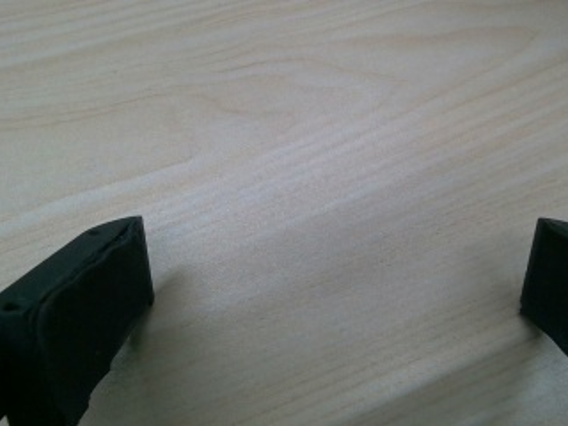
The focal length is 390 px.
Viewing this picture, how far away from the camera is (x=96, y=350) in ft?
0.23

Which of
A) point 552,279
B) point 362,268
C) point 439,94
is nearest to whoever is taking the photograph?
point 552,279

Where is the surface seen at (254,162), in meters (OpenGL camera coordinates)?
(-0.009, 0.015, -0.115)

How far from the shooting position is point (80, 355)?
66 millimetres

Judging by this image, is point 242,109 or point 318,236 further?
point 242,109

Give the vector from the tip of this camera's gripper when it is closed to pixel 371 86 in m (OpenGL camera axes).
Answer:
(0.014, 0.049, -0.013)

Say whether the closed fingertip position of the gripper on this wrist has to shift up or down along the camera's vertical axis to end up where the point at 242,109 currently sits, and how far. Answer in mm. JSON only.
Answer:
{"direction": "up", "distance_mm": 41}

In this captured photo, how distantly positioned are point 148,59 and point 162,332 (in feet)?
0.31

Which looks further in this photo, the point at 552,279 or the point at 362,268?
the point at 362,268

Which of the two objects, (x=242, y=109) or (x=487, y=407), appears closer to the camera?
(x=487, y=407)

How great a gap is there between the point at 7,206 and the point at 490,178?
5.50 inches

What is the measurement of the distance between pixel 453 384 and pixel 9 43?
18.1 centimetres

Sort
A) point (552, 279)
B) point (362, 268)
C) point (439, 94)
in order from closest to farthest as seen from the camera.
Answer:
point (552, 279) < point (362, 268) < point (439, 94)

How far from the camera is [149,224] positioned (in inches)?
4.28

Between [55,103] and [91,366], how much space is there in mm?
97

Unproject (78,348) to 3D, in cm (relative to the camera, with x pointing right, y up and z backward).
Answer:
(-3.4, -2.3, -6.5)

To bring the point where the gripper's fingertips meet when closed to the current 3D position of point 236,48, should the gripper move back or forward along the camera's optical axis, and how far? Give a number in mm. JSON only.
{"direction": "forward", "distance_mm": 23}

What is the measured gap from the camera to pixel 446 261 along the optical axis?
9.9 cm

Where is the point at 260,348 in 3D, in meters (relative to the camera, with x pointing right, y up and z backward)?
(-0.006, -0.033, -0.093)

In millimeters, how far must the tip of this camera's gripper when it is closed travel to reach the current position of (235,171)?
35

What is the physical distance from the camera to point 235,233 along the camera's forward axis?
0.11 m

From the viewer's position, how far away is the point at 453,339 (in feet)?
0.30

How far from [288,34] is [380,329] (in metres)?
0.10

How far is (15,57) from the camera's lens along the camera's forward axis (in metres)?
0.14

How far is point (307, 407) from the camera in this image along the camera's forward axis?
8.7 cm

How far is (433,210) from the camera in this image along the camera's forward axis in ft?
0.35

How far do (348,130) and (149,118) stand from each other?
0.06 m
